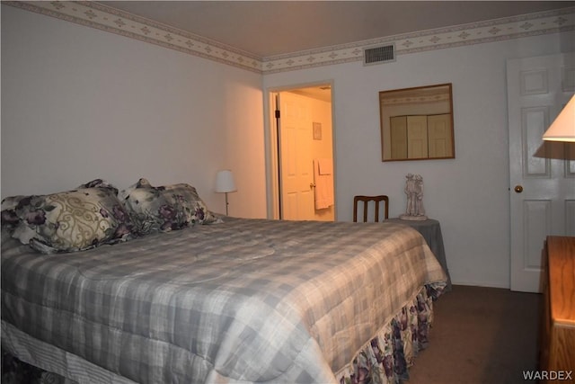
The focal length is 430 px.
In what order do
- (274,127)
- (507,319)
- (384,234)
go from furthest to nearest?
(274,127) → (507,319) → (384,234)

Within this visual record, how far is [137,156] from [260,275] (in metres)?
2.18

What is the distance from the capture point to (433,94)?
411 cm

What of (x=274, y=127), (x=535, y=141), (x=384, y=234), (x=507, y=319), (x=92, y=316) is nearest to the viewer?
(x=92, y=316)

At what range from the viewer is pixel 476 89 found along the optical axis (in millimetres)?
3932

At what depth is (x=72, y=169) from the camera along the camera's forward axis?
294cm

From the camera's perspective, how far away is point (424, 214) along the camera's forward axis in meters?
4.09

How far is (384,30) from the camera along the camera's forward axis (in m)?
4.03

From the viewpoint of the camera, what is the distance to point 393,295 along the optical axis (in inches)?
86.7

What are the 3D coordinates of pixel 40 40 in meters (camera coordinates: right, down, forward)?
(-1.59, -0.98, 2.78)

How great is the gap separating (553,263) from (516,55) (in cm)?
267

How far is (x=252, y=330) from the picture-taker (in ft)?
4.41

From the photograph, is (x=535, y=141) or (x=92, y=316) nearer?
(x=92, y=316)

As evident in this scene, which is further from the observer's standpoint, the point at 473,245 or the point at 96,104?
the point at 473,245

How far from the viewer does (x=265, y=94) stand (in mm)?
4988

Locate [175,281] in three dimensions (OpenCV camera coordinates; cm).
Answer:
(-42, 33, 161)

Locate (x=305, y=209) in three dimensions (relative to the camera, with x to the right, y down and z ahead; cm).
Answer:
(23, 24, 573)

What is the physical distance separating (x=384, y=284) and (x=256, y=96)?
327 centimetres

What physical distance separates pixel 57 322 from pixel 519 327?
2.77 meters

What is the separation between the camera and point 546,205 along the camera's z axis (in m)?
3.60

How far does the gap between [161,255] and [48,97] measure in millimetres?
1508

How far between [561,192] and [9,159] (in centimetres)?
405

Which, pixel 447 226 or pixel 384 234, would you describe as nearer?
pixel 384 234
